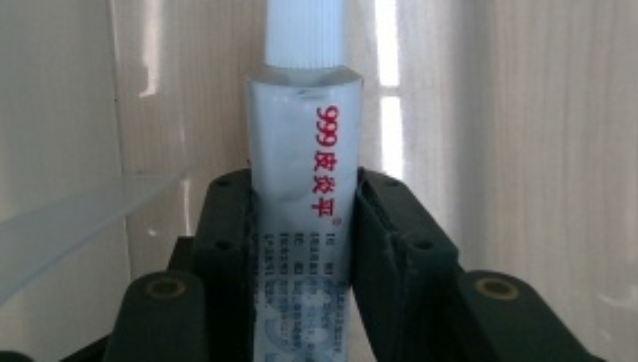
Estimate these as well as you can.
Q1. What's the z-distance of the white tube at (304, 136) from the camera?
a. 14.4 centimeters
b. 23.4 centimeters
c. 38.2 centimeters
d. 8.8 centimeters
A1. d.

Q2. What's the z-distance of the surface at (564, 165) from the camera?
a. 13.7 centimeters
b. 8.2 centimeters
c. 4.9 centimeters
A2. a.

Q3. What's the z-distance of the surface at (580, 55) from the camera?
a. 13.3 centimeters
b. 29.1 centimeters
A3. a.

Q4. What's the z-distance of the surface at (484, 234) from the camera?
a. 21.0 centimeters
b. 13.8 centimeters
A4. b.

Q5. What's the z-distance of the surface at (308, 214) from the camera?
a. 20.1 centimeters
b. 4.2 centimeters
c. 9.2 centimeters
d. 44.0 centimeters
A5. c.

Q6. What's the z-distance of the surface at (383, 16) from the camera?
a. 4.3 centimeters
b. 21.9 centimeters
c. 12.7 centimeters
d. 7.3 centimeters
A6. c.

